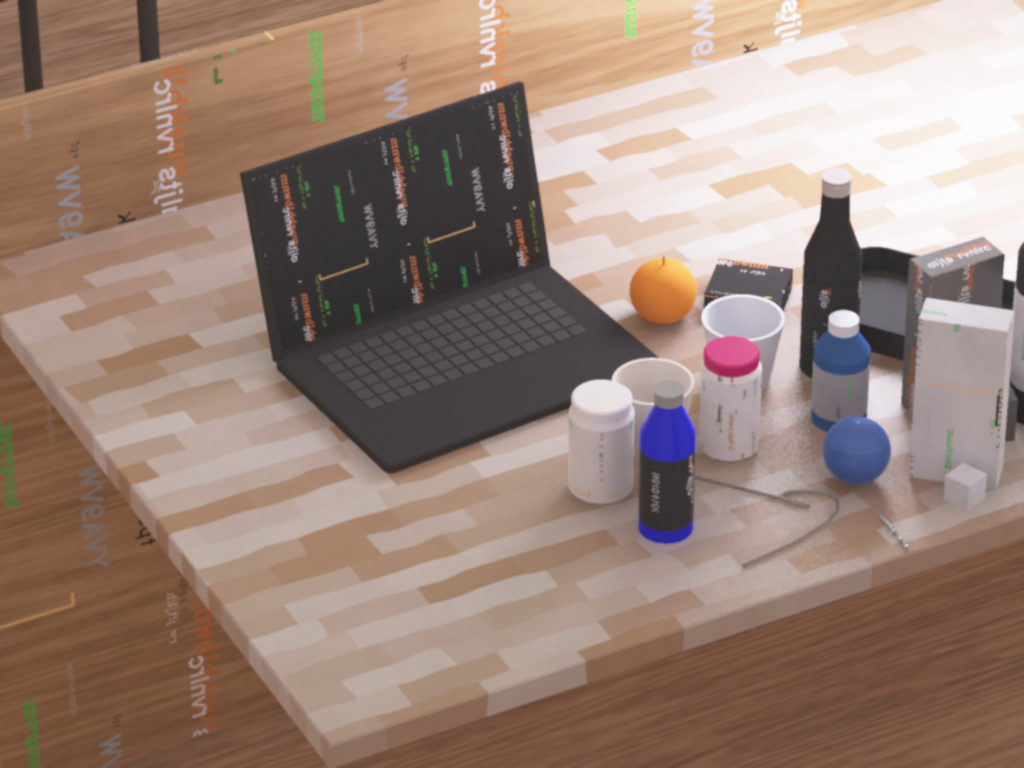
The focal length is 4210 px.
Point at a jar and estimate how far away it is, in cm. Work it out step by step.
Position in the image: (601, 442)
Endpoints: (601, 380), (601, 504)
Size in pixels = 504 − 380 = 124 px
Physical size ≈ 12.4 cm
Depth = focal length × physical size ÷ size in pixels = 4210 × 12.4 ÷ 124 = 421.0 cm
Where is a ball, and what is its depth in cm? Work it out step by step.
Position in the image: (856, 450)
Endpoints: (856, 416), (856, 484)
Size in pixels = 484 − 416 = 68 px
Physical size ≈ 6.7 cm
Depth = focal length × physical size ÷ size in pixels = 4210 × 6.7 ÷ 68 = 414.8 cm
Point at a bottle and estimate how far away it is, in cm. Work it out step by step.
Position in the image: (829, 266)
Endpoints: (803, 272), (861, 275)
Size in pixels = √((861 − 803)² + (275 − 272)²) = 58 px
Physical size ≈ 5.9 cm
Depth = focal length × physical size ÷ size in pixels = 4210 × 5.9 ÷ 58 = 428.3 cm
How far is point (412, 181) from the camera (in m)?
4.39
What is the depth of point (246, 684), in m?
5.03
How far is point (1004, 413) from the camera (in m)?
4.16
